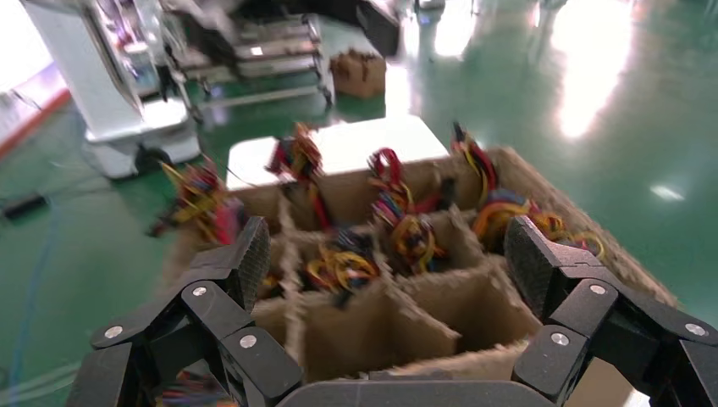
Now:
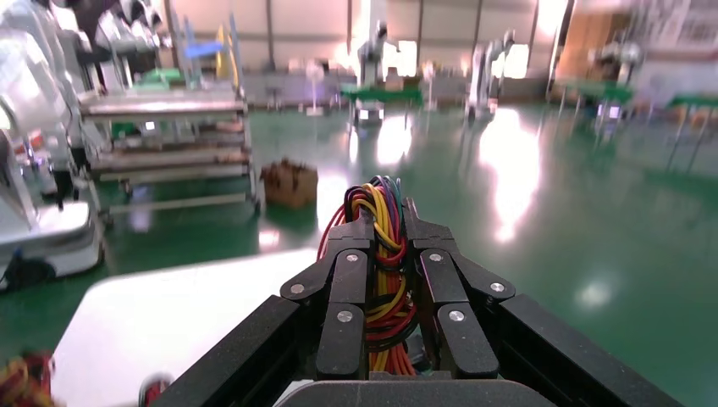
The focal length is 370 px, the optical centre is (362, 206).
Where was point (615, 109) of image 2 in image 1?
out of view
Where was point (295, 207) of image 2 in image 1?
[365, 97]
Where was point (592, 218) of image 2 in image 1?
[688, 98]
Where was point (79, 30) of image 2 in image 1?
out of view
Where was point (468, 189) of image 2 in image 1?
[544, 73]
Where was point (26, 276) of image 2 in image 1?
[149, 165]
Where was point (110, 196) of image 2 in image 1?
[193, 94]
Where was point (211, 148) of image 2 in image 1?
[279, 41]
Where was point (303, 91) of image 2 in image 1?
out of view
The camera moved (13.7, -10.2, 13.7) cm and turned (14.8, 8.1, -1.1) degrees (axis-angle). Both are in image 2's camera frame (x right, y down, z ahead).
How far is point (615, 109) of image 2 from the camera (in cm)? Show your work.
In image 1: out of view, so can't triangulate
Depth by eye ~ 736.2 cm
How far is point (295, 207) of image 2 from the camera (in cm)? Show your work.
In image 1: (365, 97)
Lens distortion: small
Without the rotation = (365, 97) rotated by (-14.8, -8.1, 1.1) degrees = (314, 195)
Disparity in x = 314 - 295 = 19 px
Pixels from centre = 314 - 362 = -48 px
Depth = (focal length * move right - pixels from centre * move ahead) / disparity = (370 * 13.7 - (-48) * 13.7) / 19 = (5069 - (-657.6)) / 19 = 5726.6 / 19 = 301.4 cm
